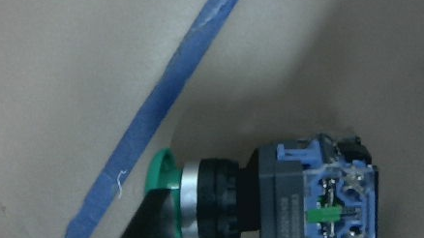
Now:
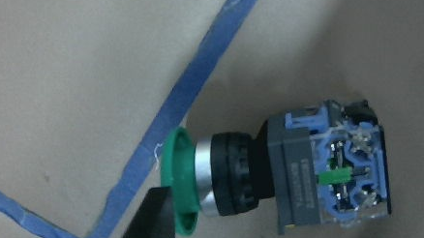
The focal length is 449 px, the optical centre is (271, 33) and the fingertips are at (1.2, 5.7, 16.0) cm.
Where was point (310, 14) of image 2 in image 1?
[280, 36]
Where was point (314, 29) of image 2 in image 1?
[283, 51]
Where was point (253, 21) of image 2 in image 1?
[220, 43]
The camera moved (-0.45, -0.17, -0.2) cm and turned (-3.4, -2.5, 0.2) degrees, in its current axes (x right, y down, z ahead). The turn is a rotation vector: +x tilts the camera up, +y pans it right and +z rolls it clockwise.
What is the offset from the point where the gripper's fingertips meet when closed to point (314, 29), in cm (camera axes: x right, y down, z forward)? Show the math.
Match in image 1: (283, 51)
Lens distortion: small
Without the rotation = (283, 51) rotated by (3.4, 2.5, -0.2) degrees = (303, 24)
Parallax in x = 303 − 314 = -11 px
Pixels from centre = 303 − 271 = 32 px
Depth = (focal length × move right − pixels from centre × move ahead) ÷ parallax = (449 × (-0.45) − 32 × (-0.2)) ÷ (-11) = (-202.05 − (-6.4)) ÷ (-11) = -195.65 ÷ (-11) = 17.8 cm
Right of the camera = (x − centre x) × depth ÷ focal length = (314 − 271) × 17.8 ÷ 449 = 1.7 cm
Down from the camera = (y − centre y) × depth ÷ focal length = (29 − 33) × 17.8 ÷ 449 = -0.2 cm
From the fingertips = (right, down, depth) − fingertips = (1.7, -0.2, 17.8) − (1.2, 5.7, 16.0) = (0.5, -5.9, 1.8) cm
If I closed now, would that point be between the fingertips? no
